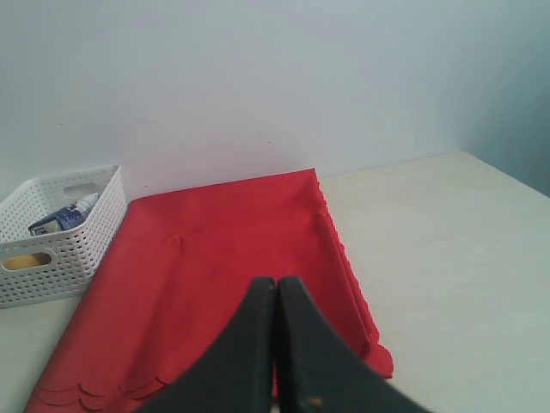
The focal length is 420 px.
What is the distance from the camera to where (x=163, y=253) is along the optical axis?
0.546 meters

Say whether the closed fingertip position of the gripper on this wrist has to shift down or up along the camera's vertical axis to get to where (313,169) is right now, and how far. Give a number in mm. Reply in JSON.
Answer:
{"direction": "up", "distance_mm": 67}

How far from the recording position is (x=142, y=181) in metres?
0.687

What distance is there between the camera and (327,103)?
0.674 m

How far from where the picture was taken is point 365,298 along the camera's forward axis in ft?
1.429

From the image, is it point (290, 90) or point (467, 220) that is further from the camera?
point (290, 90)

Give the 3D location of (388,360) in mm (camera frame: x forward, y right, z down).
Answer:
(355, 96, 141)

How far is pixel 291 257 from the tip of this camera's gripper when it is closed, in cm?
38.1

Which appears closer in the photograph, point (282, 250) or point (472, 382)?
point (472, 382)

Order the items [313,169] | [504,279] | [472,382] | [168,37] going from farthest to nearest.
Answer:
[313,169], [168,37], [504,279], [472,382]

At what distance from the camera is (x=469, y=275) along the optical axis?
450 mm

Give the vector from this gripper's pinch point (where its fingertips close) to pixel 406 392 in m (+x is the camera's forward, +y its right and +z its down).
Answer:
(0.213, 0.102, 0.124)

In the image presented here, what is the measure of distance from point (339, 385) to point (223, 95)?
611mm

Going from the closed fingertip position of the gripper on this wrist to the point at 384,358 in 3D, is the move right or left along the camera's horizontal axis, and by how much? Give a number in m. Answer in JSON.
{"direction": "right", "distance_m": 0.091}

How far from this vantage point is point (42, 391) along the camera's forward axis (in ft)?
1.174

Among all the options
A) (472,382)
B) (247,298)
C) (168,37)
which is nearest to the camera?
(247,298)

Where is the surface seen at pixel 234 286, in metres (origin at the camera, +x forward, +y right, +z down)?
(0.467, -0.043, 0.106)

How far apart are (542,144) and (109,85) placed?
0.734 m

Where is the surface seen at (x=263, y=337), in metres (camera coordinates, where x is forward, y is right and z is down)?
(0.085, -0.002, 0.029)

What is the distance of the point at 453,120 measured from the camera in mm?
717

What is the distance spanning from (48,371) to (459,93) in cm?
67.4

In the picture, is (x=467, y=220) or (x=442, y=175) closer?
(x=467, y=220)

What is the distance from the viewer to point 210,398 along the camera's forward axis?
6.3cm

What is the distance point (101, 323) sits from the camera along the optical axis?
434 millimetres

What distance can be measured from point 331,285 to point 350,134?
338mm

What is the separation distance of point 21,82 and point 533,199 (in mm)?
723

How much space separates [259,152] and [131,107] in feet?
0.676
